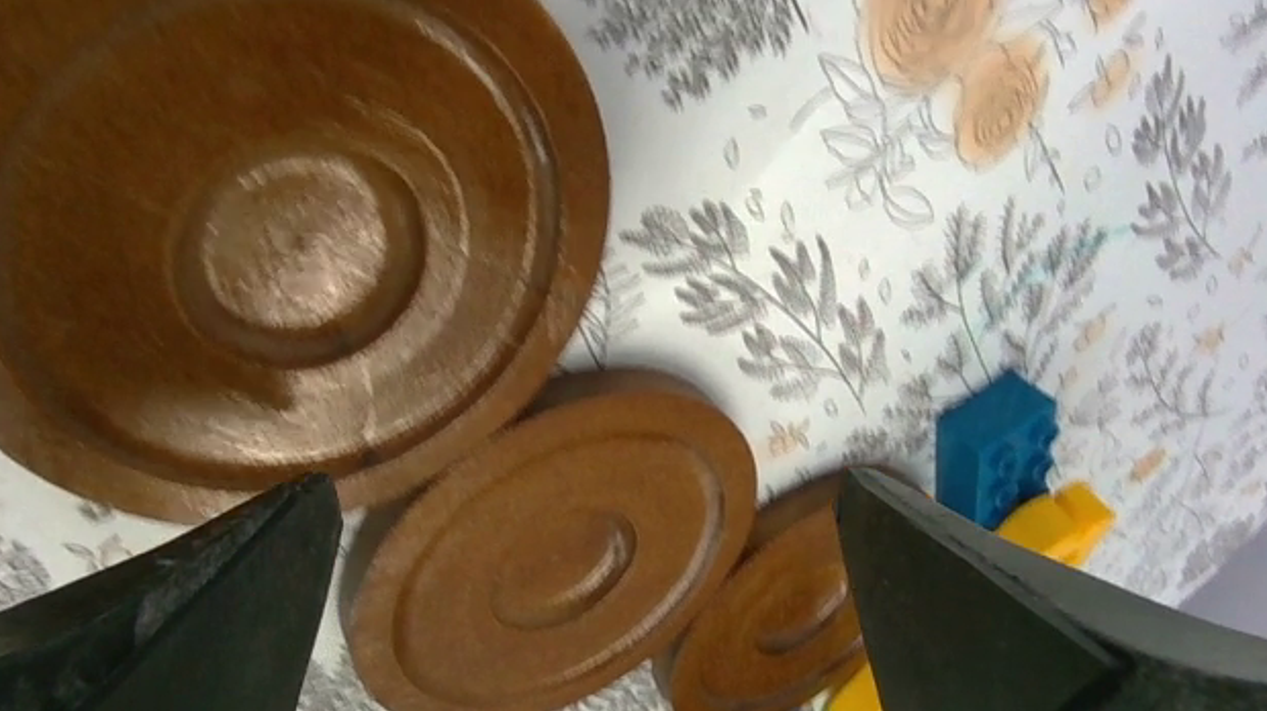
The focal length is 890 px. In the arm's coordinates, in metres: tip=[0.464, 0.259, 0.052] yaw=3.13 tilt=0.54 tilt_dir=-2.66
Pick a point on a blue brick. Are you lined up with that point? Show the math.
Blue brick: pixel (1000, 428)
Spot straight below the gripper: (505, 380)
Error right in the picture ≈ 0.159 m
Error up in the picture ≈ -0.070 m
Picture right, in the arm's axes = (cos(yaw), sin(yaw)) = (cos(3.13), sin(3.13)) = (-1.000, 0.012)
Picture up, in the arm's axes = (-sin(yaw), cos(yaw)) = (-0.012, -1.000)
Move = error right × picture right + error up × picture up = 0.159 × (-1.000, 0.012) + (-0.070) × (-0.012, -1.000) = (-0.158, 0.072) m
Goal = tip + move = (0.464, 0.259) + (-0.158, 0.072) = (0.306, 0.331) m
Length of the move = √((-0.158)² + 0.072²) = 0.174 m
Lined up (within 0.02 m)? 0.174 ≥ 0.02, so no
